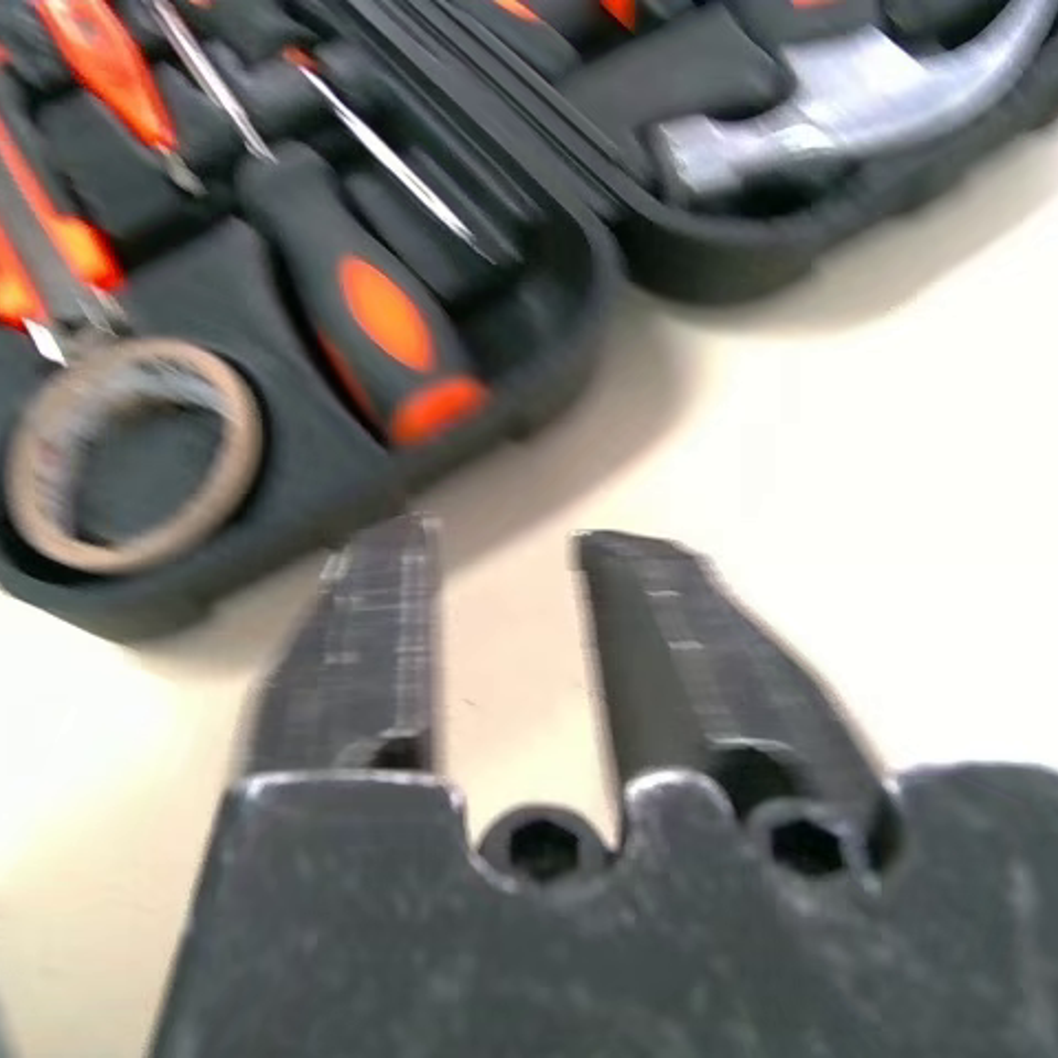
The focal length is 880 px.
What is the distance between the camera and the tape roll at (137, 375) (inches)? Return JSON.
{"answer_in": 7.2}
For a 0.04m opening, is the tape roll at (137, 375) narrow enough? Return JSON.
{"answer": false}
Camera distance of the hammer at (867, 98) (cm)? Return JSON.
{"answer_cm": 19.1}
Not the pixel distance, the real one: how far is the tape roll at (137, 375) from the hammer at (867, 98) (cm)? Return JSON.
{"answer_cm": 16.8}
